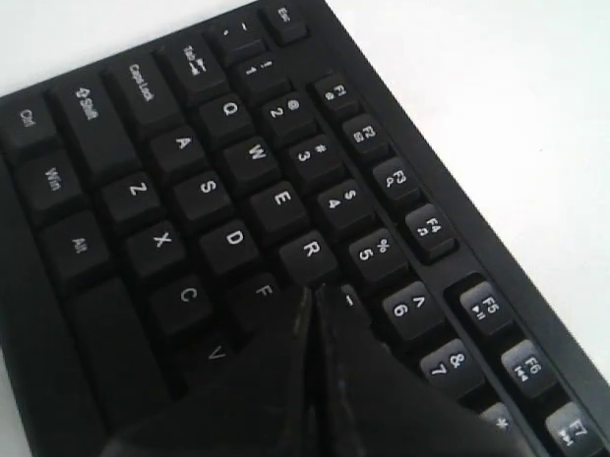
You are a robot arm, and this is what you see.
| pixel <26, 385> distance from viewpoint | 0.134 meters |
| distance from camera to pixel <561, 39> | 0.213 meters |
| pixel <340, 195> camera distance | 0.153 meters |
